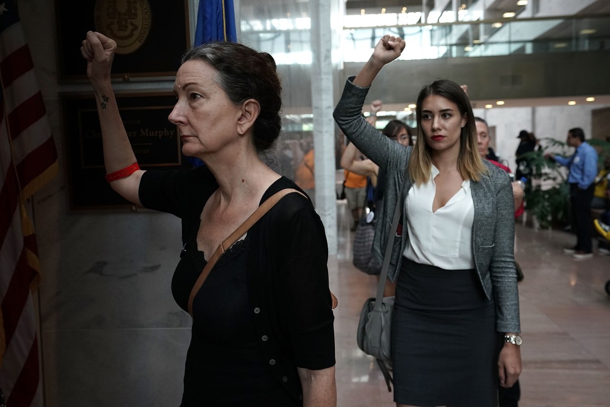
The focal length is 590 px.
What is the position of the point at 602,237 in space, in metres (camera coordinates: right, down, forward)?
(4.81, 0.55, 9.46)

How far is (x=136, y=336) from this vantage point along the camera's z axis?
10.6ft

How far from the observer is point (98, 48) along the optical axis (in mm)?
1993

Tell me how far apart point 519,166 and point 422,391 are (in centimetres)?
1256

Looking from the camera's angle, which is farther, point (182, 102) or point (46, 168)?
point (46, 168)

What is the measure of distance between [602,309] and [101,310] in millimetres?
5938

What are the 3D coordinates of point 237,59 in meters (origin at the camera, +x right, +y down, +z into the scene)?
(-0.20, -0.42, 1.71)

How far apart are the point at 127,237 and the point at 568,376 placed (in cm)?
379

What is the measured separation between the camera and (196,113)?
1710mm

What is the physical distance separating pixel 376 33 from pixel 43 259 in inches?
707

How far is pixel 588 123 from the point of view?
22.7m

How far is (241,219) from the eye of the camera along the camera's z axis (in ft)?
5.72

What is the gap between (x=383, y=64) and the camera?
269cm

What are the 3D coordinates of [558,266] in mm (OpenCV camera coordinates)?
(4132, 1028, 9539)

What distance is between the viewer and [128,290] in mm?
3232

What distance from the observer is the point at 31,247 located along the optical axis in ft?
9.61

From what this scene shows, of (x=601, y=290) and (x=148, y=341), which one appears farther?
(x=601, y=290)

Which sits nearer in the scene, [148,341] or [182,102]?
[182,102]

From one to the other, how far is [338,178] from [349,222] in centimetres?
1205

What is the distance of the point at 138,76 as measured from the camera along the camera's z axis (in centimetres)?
312

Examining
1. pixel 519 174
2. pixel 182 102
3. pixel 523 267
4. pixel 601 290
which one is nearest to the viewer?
pixel 182 102

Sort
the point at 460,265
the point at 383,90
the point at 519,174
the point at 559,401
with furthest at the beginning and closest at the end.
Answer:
the point at 383,90
the point at 519,174
the point at 559,401
the point at 460,265

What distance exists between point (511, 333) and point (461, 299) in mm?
272
